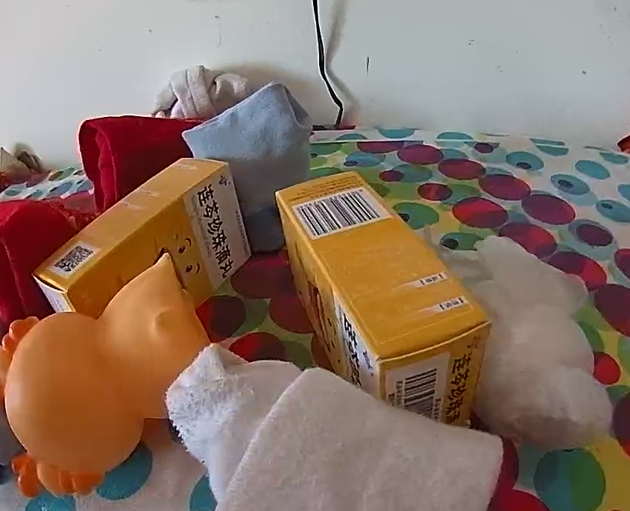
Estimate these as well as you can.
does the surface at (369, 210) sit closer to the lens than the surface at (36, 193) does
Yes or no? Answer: yes
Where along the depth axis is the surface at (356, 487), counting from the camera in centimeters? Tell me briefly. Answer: About 7.6 cm.
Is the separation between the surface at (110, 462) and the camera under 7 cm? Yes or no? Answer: no
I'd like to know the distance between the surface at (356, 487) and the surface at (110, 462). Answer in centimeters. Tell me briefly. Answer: They're about 8.2 cm apart.
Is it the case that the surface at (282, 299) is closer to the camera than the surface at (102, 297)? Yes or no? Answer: no
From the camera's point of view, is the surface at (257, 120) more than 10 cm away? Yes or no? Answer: yes
